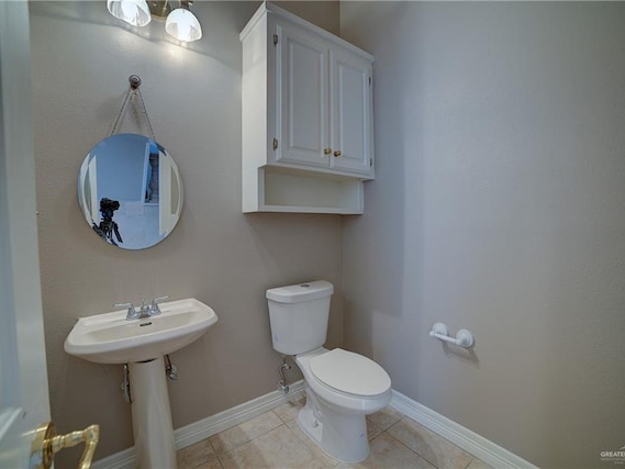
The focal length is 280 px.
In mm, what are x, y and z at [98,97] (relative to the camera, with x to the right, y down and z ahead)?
(-966, -619, 1238)

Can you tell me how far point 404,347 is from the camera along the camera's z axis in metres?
1.74

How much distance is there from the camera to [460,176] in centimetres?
145

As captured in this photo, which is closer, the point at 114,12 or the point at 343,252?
the point at 114,12

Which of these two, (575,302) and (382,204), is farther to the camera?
(382,204)

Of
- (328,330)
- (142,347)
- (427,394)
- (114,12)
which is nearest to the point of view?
(142,347)

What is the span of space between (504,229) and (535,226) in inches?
4.6

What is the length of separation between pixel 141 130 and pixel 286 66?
81 cm

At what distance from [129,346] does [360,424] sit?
1.14 meters

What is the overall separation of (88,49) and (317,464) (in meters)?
2.22

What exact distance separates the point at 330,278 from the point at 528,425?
1.30 metres

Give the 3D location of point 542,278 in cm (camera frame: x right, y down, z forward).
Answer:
(101, 19, 121)

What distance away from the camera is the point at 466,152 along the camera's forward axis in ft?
4.69

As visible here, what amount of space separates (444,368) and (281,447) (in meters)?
0.99

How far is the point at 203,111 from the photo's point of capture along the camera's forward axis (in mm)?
1503

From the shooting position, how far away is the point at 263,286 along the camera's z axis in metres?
1.74

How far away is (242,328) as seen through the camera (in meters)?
1.67

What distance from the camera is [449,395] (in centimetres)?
153

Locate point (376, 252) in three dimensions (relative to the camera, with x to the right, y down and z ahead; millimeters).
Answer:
(435, 119, 1879)

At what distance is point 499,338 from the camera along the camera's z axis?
1340 mm

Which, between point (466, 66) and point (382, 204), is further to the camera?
point (382, 204)

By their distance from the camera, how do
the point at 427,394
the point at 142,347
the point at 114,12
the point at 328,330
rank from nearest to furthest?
the point at 142,347 < the point at 114,12 < the point at 427,394 < the point at 328,330

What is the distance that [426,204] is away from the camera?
1596mm
